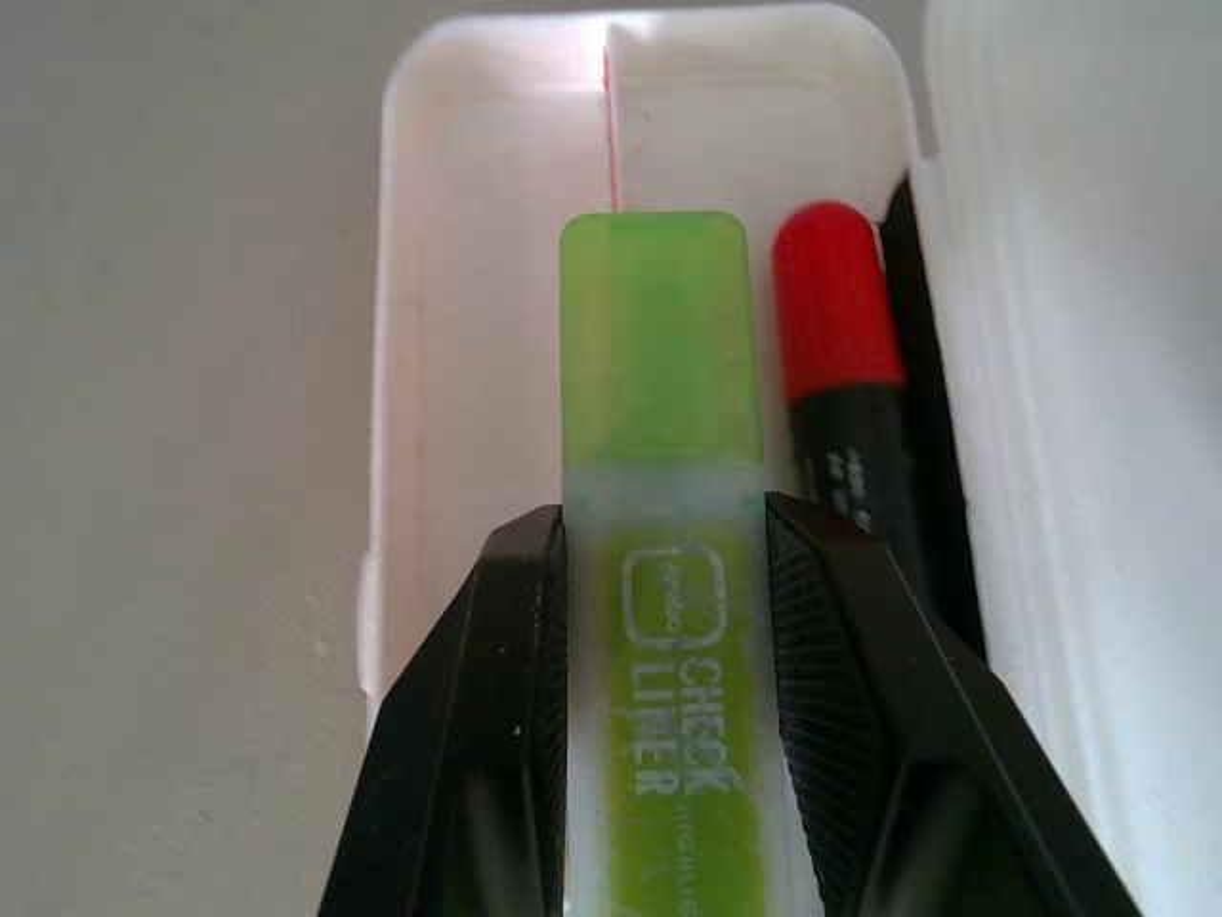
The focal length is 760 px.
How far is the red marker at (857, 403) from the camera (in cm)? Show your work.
Real span ≈ 1.6 cm
Edges: (789, 411), (897, 399)
Span in pixels = sqrt((897 - 789)^2 + (411 - 399)^2) = 109 px
Distance from the camera = focal length * real span / span in pixels = 760 * 1.6 / 109 = 11.2 cm
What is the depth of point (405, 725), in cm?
6.1
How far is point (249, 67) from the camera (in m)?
0.131
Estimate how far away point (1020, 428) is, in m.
0.109
